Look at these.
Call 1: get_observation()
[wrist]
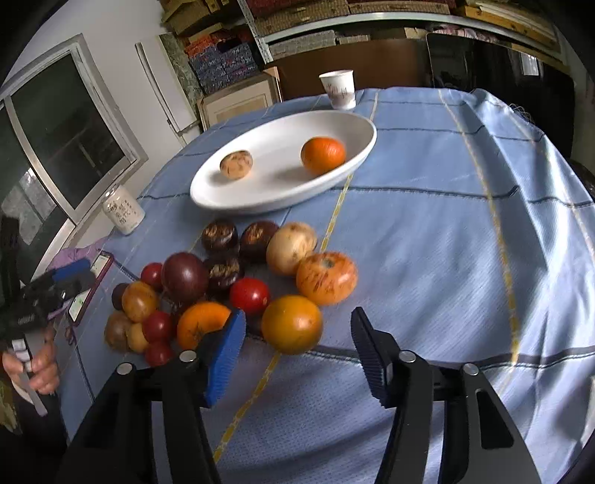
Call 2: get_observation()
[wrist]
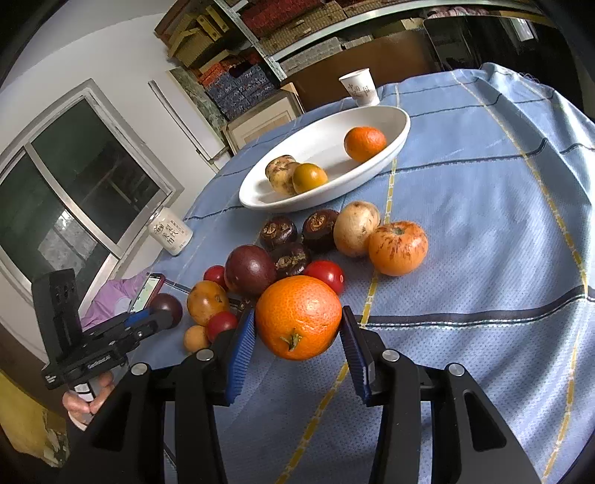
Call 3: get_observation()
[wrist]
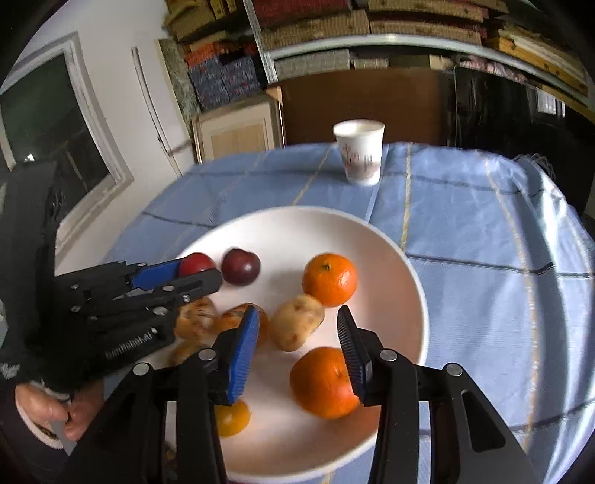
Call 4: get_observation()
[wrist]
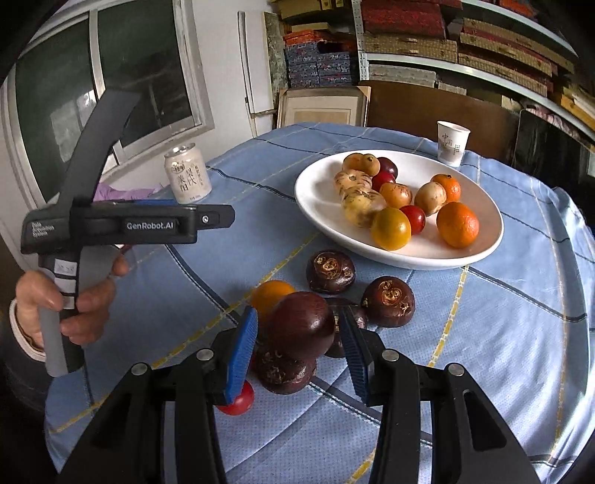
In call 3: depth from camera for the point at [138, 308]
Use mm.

95 millimetres

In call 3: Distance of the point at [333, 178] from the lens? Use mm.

353 millimetres

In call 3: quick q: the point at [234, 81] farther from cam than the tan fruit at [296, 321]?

yes

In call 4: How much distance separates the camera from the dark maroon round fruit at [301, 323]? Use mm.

114 millimetres

